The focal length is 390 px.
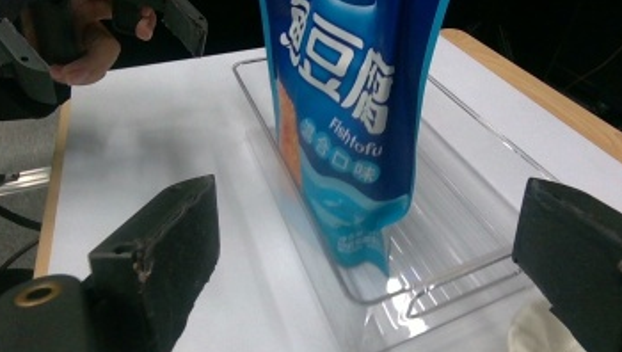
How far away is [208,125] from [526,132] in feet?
1.101

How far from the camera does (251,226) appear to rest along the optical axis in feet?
1.029

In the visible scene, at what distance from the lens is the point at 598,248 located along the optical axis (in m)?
0.069

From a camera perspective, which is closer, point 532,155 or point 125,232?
point 125,232

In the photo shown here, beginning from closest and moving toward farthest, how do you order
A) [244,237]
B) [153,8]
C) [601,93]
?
[153,8], [244,237], [601,93]

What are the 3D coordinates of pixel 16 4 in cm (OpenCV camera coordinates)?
(-16.5, -9.7, 22.5)

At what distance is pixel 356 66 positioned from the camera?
0.193 m

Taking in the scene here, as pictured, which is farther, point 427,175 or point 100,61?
point 427,175

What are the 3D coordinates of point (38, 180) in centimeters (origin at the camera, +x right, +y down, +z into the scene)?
(-88.0, 1.5, 127.5)

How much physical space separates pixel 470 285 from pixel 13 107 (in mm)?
352

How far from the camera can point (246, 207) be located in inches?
12.94

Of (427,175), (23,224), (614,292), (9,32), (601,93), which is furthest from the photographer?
(601,93)

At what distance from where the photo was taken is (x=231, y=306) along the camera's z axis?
263 mm

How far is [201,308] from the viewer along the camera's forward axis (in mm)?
263

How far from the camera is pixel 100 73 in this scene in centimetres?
29.8

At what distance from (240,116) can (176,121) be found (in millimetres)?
68

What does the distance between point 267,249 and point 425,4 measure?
0.208m

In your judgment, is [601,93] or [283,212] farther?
[601,93]

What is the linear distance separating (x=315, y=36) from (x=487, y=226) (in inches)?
8.24

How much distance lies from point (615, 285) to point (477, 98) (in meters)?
0.418

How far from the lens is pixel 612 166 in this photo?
1.158 feet

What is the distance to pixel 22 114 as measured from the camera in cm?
29.4

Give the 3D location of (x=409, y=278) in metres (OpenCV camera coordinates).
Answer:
(0.072, 0.074, 0.276)
